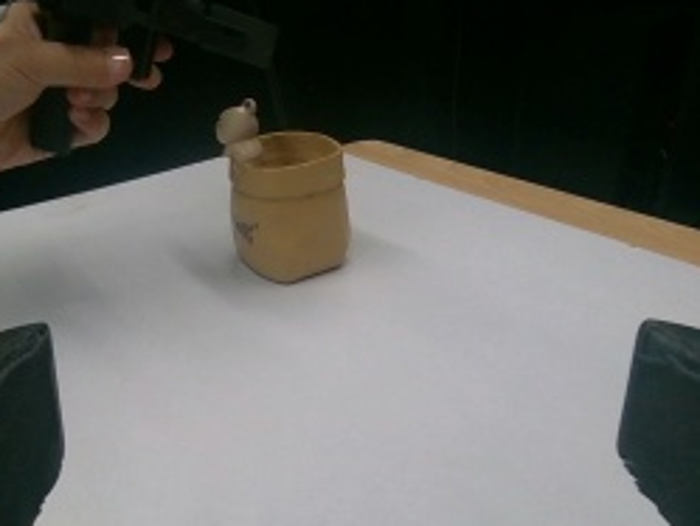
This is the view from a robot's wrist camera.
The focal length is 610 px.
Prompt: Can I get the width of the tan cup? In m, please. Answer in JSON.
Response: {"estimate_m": 0.073}

